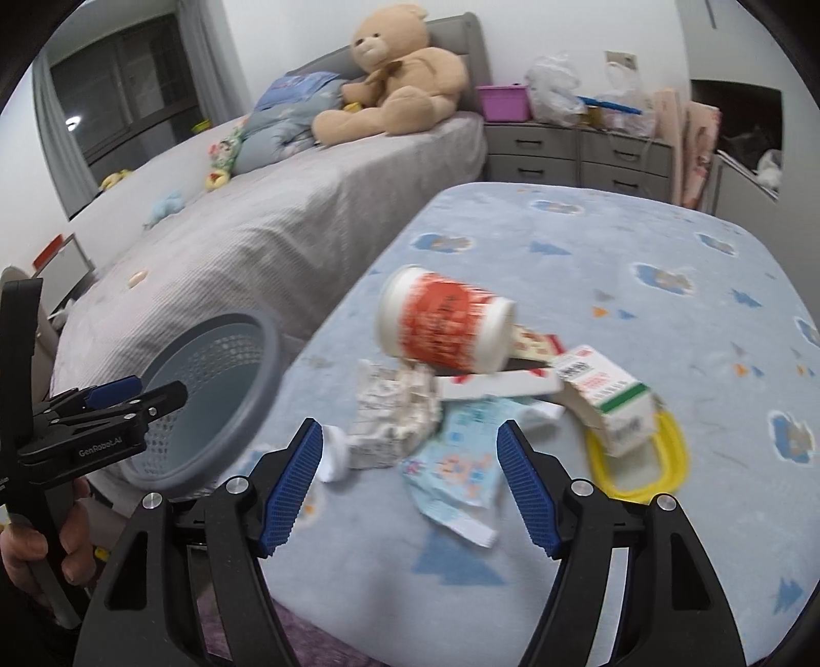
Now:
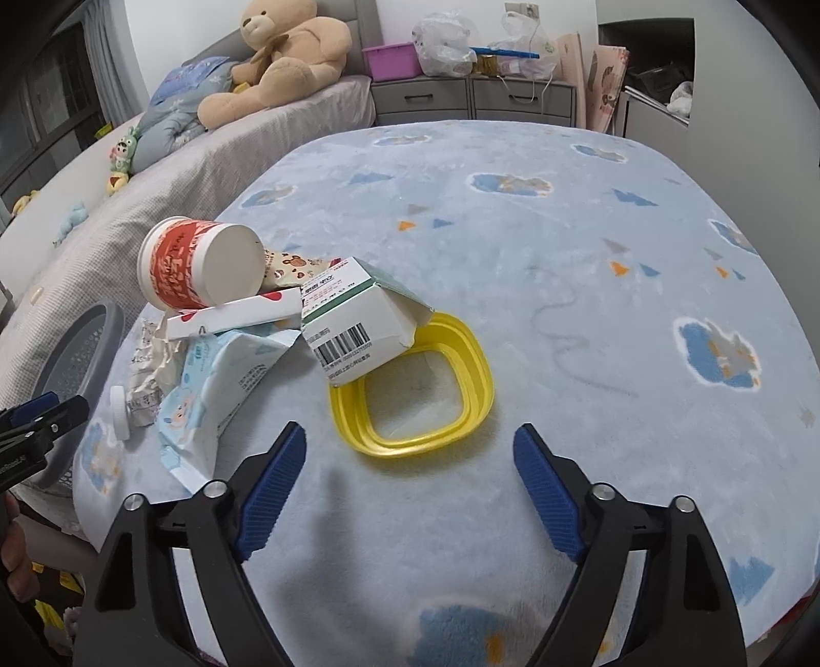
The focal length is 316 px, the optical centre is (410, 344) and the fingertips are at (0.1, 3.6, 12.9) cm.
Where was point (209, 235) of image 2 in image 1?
[495, 308]
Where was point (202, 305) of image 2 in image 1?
[469, 369]
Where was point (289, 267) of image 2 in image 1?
[528, 341]
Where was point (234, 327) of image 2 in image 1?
[506, 396]
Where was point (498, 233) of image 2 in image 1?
[668, 332]
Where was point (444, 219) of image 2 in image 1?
[627, 311]
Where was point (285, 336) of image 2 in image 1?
[548, 408]
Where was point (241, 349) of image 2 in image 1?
[523, 418]
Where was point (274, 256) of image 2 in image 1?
[513, 328]
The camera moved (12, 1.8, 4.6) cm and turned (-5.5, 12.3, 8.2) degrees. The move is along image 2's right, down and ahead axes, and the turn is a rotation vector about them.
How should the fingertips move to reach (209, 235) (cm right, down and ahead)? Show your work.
Match in image 1: (495, 308)
Lens distortion: too large to triangulate
Depth ≈ 14.4 cm
Right of the camera ≈ -11.3 cm
Down from the camera ≈ -6.1 cm
Offset = (right, down, depth) - fingertips = (-11.3, -6.1, 14.4) - (0.1, 3.6, 12.9) = (-11.4, -9.7, 1.5) cm
Would the fingertips close on that exact spot? no
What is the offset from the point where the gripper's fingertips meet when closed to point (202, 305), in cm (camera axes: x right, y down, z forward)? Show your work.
Match in image 1: (469, 369)
Lens distortion: too large to triangulate
Depth ≈ 15.9 cm
Right of the camera ≈ -12.6 cm
Down from the camera ≈ -2.4 cm
Offset = (right, down, depth) - fingertips = (-12.6, -2.4, 15.9) - (0.1, 3.6, 12.9) = (-12.7, -6.0, 3.0) cm
Would the fingertips close on that exact spot? no
